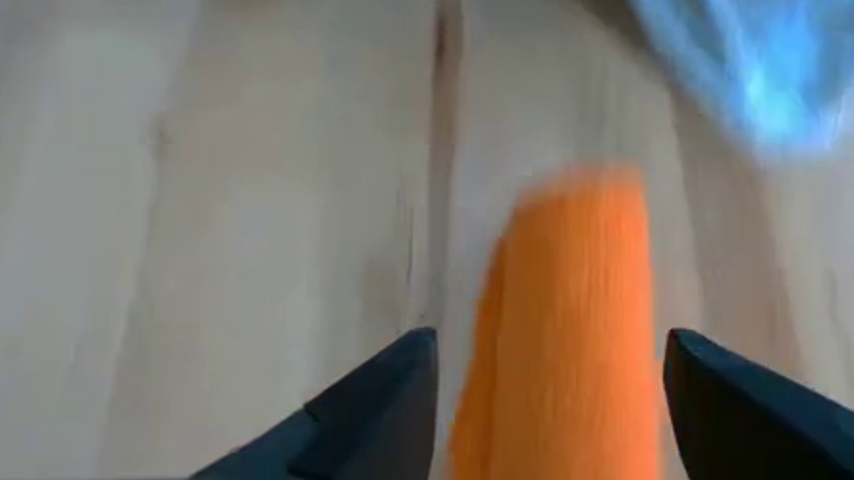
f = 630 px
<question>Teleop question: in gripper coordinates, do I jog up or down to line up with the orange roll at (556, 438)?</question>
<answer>down</answer>
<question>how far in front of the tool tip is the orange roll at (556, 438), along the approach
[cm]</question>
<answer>2.2</answer>
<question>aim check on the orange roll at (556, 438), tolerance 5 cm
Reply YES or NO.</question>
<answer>YES</answer>
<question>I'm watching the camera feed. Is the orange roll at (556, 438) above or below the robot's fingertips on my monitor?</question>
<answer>below</answer>
